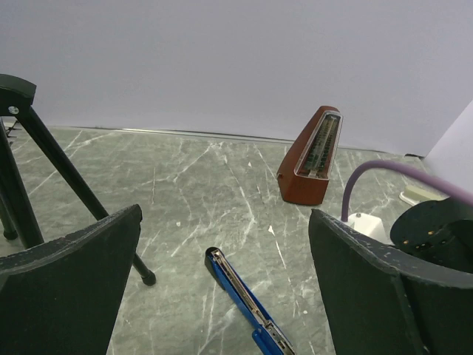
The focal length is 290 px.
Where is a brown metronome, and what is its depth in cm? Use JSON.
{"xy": [304, 169], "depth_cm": 59.8}
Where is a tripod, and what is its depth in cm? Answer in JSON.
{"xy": [17, 92], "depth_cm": 19.7}
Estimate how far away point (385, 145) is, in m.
0.909
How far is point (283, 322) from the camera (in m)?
0.431
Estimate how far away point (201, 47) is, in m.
0.629
